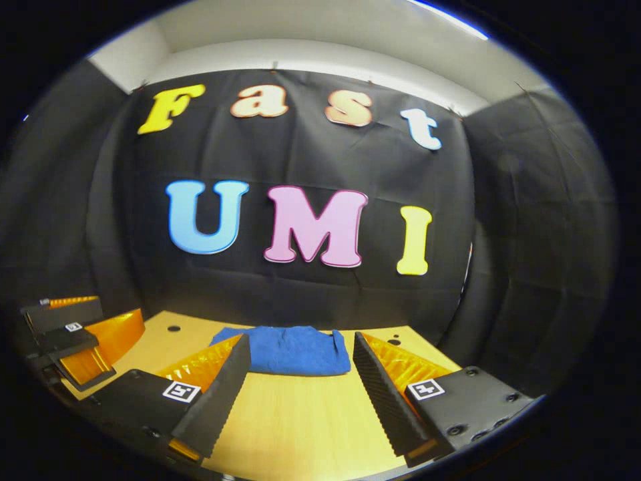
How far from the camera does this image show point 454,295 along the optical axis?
2.889ft

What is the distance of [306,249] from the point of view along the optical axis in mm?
761

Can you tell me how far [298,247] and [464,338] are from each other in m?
0.972

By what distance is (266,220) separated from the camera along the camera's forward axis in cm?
74.4

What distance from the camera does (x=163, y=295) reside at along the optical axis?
726mm

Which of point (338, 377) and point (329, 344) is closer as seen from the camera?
point (338, 377)

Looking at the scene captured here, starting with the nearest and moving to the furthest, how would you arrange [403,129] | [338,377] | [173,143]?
[338,377] < [173,143] < [403,129]

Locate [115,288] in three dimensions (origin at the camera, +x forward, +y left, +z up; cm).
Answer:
(60.1, 90.8, -24.0)

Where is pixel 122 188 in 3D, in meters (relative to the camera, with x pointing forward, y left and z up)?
(0.610, 0.855, 0.276)

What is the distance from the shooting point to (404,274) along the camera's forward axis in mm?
818

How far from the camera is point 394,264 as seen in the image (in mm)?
807

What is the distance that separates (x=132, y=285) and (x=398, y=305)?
1225mm

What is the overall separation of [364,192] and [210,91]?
34.35 inches

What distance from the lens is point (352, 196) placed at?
766 millimetres

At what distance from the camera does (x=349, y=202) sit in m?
0.766

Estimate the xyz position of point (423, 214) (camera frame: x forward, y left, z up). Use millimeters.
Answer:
(815, -432, 122)

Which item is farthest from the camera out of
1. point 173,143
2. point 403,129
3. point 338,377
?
point 403,129

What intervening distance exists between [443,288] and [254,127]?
1.130 metres

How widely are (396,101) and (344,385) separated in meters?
1.281

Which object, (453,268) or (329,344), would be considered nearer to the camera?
(329,344)

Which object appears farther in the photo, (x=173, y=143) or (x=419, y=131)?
(x=419, y=131)

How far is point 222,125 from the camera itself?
2.247 feet

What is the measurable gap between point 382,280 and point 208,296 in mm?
703
